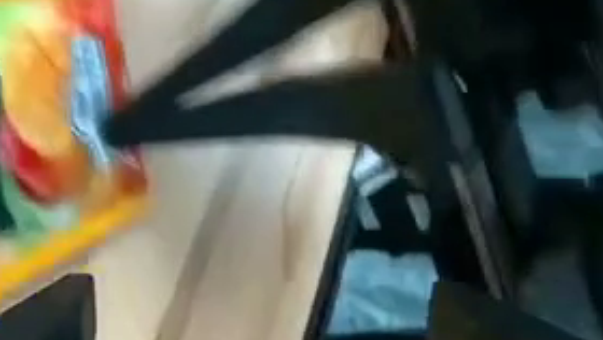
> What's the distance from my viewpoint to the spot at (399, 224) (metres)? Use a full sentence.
From the look of it, the spot at (399, 224) is 0.535 metres from the camera.
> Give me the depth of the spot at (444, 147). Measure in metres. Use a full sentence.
From the viewpoint of this photo, the spot at (444, 147) is 0.162 metres away.
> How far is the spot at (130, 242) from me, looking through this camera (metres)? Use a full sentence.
Looking through the camera, the spot at (130, 242) is about 0.192 metres away.
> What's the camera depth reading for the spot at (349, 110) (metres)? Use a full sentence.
In this image, the depth of the spot at (349, 110) is roughly 0.166 metres.
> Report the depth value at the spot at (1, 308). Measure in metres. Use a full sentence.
In this image, the depth of the spot at (1, 308) is roughly 0.149 metres.
